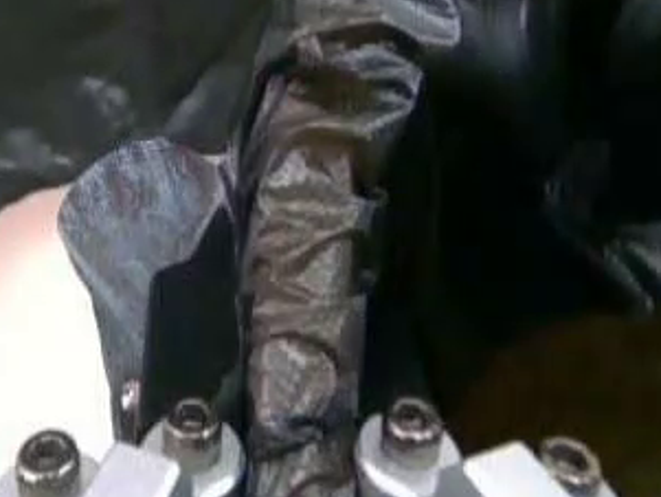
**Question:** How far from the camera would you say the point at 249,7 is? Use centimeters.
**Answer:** 36.1 cm.

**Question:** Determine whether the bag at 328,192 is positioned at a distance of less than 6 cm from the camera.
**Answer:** No.

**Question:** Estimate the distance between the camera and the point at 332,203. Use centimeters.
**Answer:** 10.9 cm.

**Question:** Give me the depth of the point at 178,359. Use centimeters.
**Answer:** 10.4 cm.

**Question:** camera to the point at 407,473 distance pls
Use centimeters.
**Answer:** 9.3 cm.

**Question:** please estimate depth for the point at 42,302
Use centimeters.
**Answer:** 36.2 cm.

